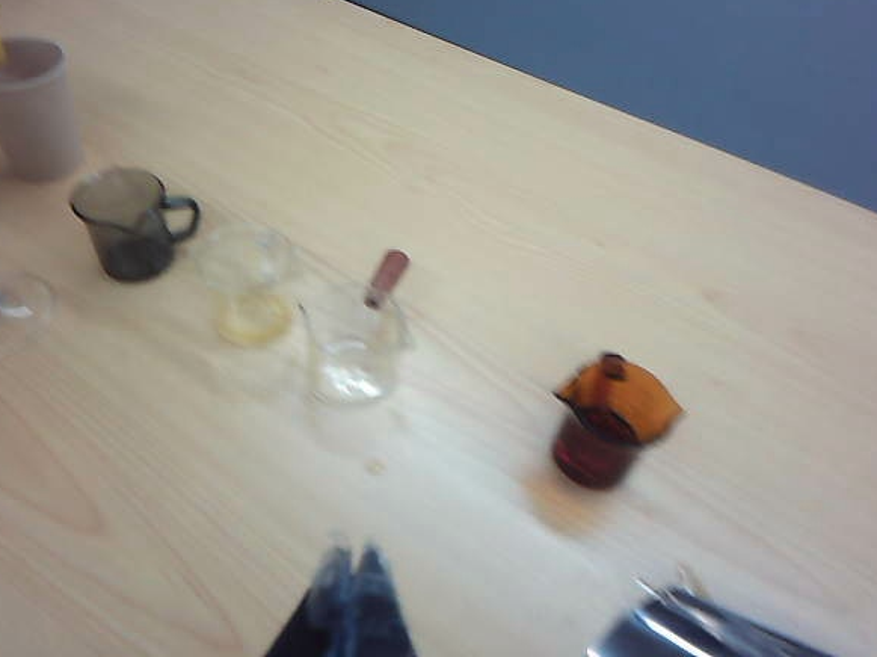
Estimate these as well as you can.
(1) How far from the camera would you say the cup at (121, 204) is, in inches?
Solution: The cup at (121, 204) sits about 18.8 in away.
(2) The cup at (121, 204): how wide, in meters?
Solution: Something like 0.064 m.
